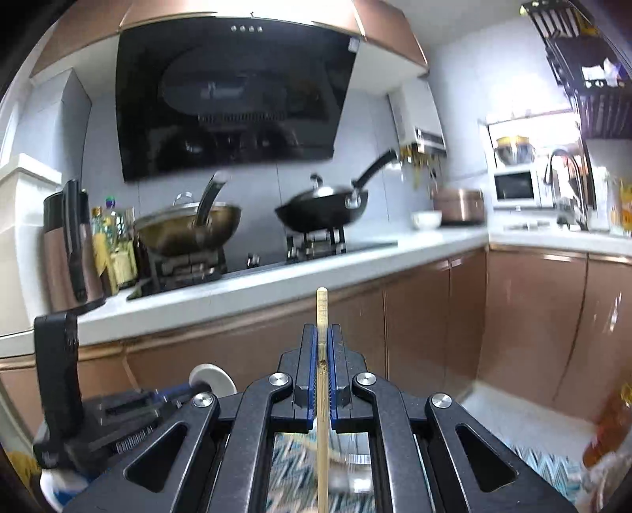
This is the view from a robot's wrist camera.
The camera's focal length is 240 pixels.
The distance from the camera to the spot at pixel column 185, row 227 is 50 centimetres.
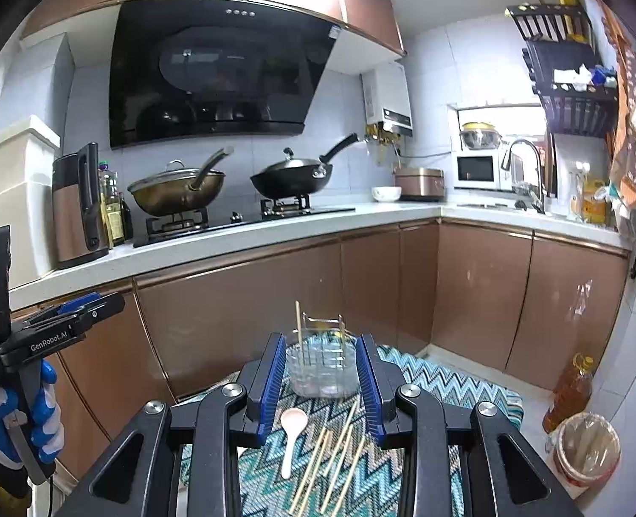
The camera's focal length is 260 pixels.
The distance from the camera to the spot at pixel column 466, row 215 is 99 centimetres.
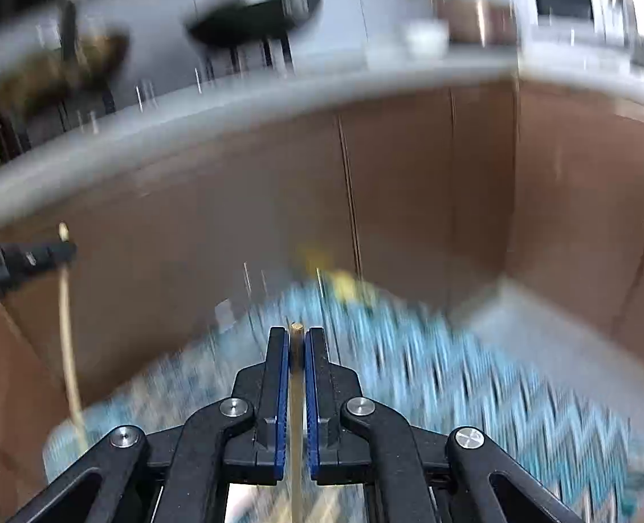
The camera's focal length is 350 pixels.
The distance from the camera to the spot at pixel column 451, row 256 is 84 centimetres.
